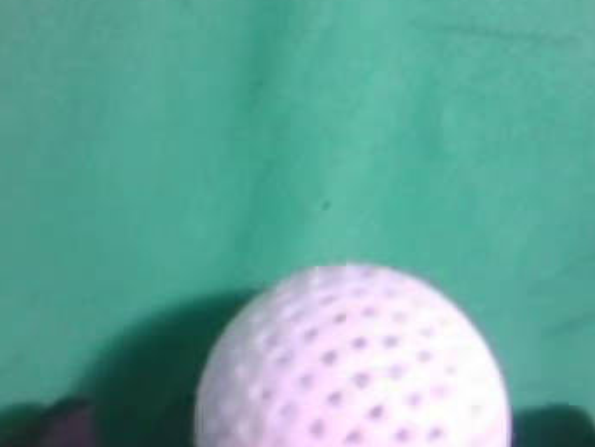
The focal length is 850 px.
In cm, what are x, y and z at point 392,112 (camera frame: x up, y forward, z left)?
(1.9, 14.7, -1.6)

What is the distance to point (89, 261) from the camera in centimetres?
14.7

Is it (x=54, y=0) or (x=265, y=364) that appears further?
(x=54, y=0)

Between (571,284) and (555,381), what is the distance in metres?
0.02

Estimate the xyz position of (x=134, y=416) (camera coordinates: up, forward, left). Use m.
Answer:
(-0.031, 0.138, 0.026)

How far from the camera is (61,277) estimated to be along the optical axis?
5.78 inches

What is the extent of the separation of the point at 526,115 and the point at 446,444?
67mm

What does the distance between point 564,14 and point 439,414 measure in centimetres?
8.1

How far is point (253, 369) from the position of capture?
104 mm

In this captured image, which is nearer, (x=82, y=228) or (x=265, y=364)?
(x=265, y=364)

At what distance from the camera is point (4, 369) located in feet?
0.47

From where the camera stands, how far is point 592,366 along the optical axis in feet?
0.45

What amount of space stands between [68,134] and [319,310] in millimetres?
68

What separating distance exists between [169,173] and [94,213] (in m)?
0.01

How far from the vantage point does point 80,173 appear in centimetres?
15.0

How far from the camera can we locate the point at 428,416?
0.327 feet

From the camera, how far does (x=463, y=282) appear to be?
0.14 metres

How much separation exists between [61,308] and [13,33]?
5.0cm

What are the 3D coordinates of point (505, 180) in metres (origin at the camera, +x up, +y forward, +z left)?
(0.007, 0.143, -0.035)

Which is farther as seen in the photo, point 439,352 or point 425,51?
point 425,51

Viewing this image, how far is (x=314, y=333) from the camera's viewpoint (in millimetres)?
104
